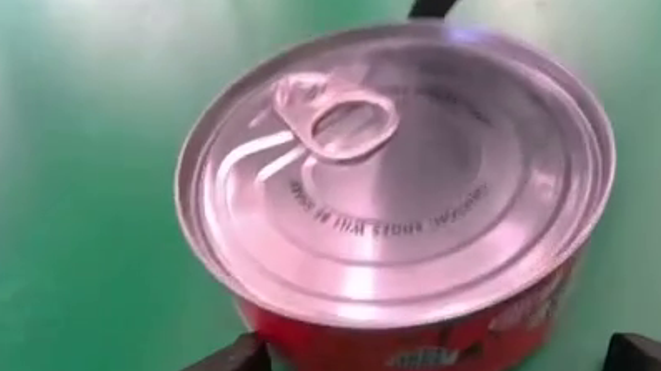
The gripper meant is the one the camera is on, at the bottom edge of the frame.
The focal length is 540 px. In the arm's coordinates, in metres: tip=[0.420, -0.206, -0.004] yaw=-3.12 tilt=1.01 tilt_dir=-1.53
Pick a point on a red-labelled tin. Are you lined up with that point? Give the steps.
Red-labelled tin: pixel (397, 167)
Spot straight below the gripper: (445, 355)
Offset right in the picture ~ -0.009 m
Offset up in the picture ~ 0.020 m
Picture right, in the arm's axes = (cos(yaw), sin(yaw)) = (cos(-3.12), sin(-3.12)) = (-1.000, -0.022)
Picture up, in the arm's axes = (-sin(yaw), cos(yaw)) = (0.022, -1.000)
Move = offset right * picture right + offset up * picture up = -0.009 * (-1.000, -0.022) + 0.020 * (0.022, -1.000) = (0.009, -0.020) m
Target = tip + move = (0.420, -0.206) + (0.009, -0.020) = (0.429, -0.226) m
Distance to move = sqrt(0.009**2 + (-0.020)**2) = 0.022 m
Lined up (within 0.02 m)? 0.022 >= 0.02, so no
